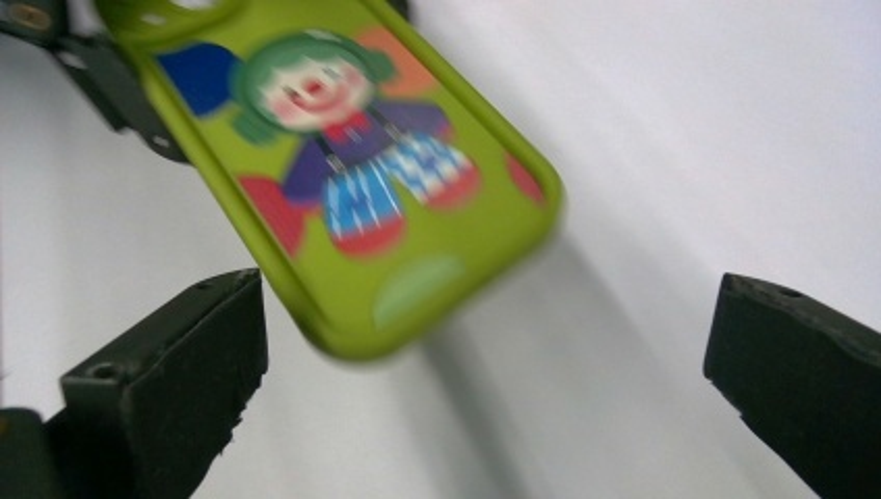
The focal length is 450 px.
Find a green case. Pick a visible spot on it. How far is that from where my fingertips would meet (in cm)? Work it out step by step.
Where the fingertips would meet: pixel (476, 275), depth ≈ 11.2 cm
Green case: pixel (387, 192), depth ≈ 11.4 cm
Ahead = object depth - fingertip depth = 11.4 - 11.2 = 0.2 cm
Right of the fingertips ≈ -2.2 cm
Down from the fingertips ≈ -2.1 cm
Straight-line distance = √(ahead² + right² + down²) = √(0.2² + (-2.2)² + (-2.1)²) = 3.0 cm
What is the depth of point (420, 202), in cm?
11.3
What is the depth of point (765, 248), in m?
0.191
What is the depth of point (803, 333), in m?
0.068
